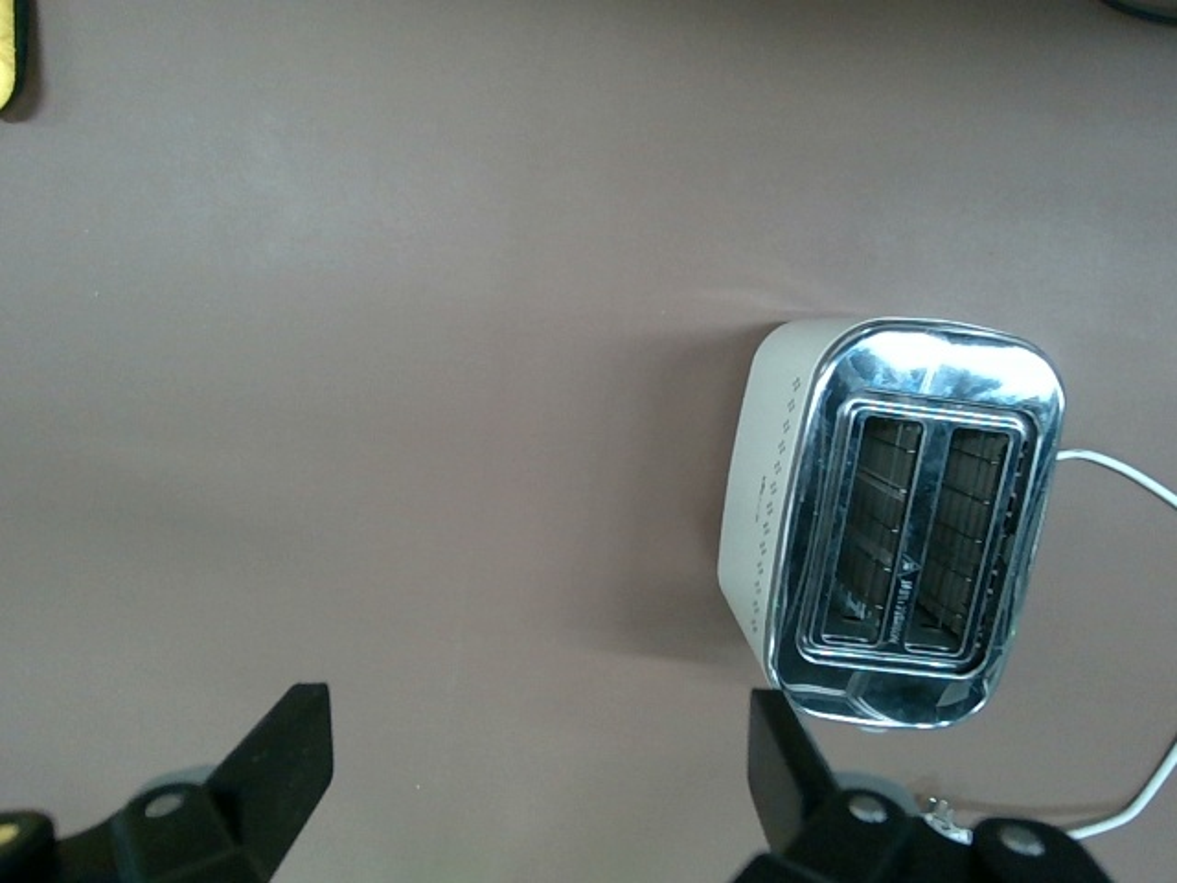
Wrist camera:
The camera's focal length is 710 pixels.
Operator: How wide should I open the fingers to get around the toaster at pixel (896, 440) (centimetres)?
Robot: About 21.1 centimetres.
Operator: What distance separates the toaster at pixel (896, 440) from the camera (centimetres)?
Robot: Close to 42.5 centimetres.
